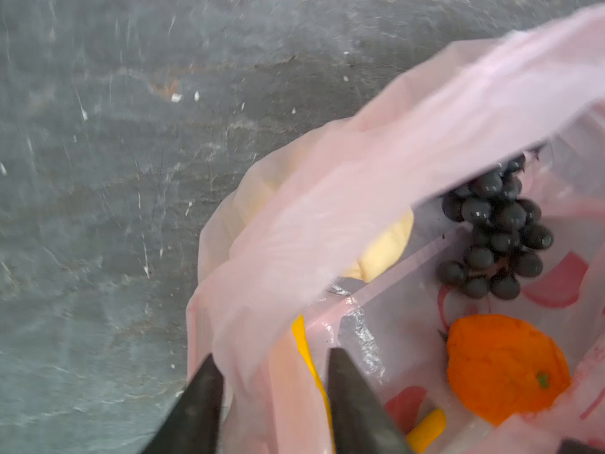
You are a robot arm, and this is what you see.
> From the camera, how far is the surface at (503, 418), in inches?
roughly 7.4 inches
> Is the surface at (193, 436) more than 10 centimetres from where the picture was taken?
no
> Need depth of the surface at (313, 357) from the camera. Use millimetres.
roughly 189 millimetres
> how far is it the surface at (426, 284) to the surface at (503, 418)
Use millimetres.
roughly 81 millimetres
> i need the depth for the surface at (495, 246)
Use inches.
roughly 8.9 inches
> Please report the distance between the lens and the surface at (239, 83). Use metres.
roughly 0.208 metres
